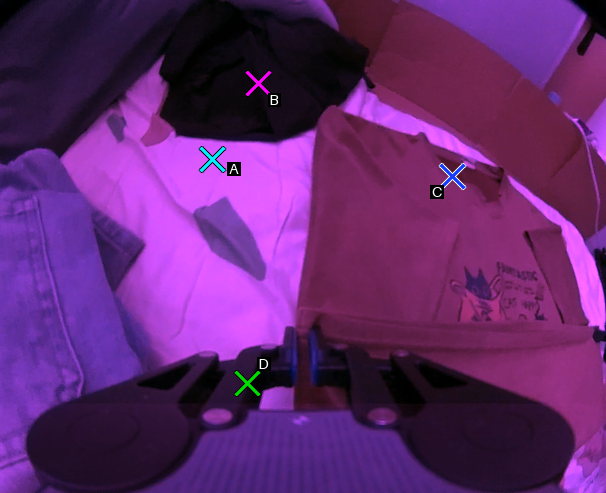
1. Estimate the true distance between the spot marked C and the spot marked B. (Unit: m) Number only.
0.277
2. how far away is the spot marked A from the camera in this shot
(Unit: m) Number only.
0.242
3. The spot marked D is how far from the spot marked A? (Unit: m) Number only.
0.226
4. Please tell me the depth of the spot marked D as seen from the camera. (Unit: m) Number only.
0.075
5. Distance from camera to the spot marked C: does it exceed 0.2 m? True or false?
True
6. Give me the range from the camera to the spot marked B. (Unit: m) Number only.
0.255
